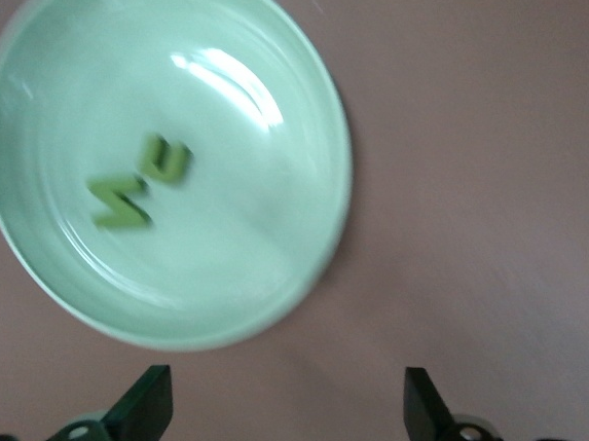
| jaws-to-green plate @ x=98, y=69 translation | Left: 4 inches, up: 6 inches, forward: 2 inches. |
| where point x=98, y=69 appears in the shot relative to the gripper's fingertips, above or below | Above. |
